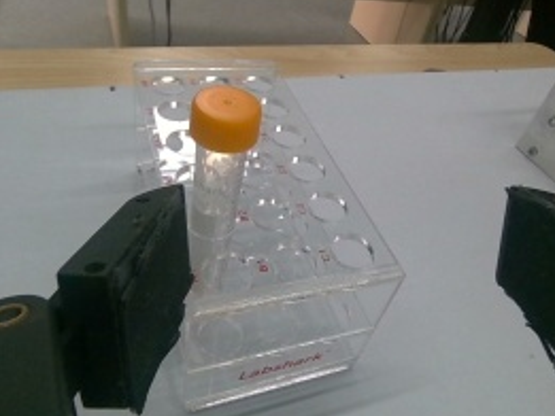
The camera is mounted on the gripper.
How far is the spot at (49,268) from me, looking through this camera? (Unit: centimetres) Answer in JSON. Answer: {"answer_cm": 23.0}
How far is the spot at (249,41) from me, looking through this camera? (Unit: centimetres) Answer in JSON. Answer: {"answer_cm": 201.0}
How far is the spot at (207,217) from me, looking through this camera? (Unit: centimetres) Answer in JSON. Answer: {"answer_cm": 15.9}
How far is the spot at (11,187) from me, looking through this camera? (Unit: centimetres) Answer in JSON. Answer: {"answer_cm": 26.4}
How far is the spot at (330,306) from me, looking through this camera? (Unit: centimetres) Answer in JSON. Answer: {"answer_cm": 16.9}
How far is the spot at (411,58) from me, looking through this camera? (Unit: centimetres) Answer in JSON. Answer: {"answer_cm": 52.8}
